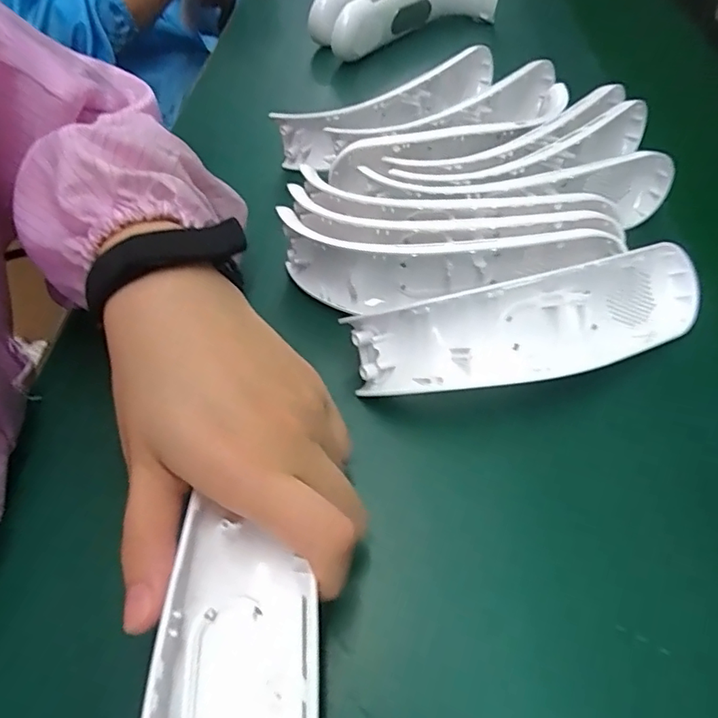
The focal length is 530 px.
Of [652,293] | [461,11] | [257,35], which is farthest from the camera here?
[257,35]

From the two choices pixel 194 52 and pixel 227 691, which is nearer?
pixel 227 691

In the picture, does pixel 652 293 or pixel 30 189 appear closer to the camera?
pixel 30 189

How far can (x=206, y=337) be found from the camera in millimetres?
208

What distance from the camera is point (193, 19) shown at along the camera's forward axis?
0.790 metres

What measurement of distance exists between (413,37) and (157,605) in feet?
1.938

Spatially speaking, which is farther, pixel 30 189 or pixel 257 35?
pixel 257 35

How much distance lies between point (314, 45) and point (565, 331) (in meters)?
0.439

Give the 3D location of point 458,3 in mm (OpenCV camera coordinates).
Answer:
(108, -387, 573)

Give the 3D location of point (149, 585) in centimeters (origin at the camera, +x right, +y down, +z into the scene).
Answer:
(-6.7, 7.3, 17.3)

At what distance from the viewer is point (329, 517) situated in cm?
18.7

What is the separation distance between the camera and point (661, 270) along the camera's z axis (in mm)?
308

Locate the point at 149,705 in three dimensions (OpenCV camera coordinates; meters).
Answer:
(-0.061, 0.101, 0.157)

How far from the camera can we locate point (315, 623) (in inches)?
7.11

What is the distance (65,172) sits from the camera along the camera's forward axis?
0.770 feet

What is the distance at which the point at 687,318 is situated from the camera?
0.978ft

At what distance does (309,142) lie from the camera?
400 millimetres

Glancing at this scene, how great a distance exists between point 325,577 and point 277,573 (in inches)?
0.90

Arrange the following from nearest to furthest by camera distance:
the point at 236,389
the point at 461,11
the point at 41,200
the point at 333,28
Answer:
the point at 236,389
the point at 41,200
the point at 333,28
the point at 461,11

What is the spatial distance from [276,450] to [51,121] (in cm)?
21.6

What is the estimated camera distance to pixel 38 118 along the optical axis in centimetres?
27.0

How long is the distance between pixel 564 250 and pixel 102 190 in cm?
23.0
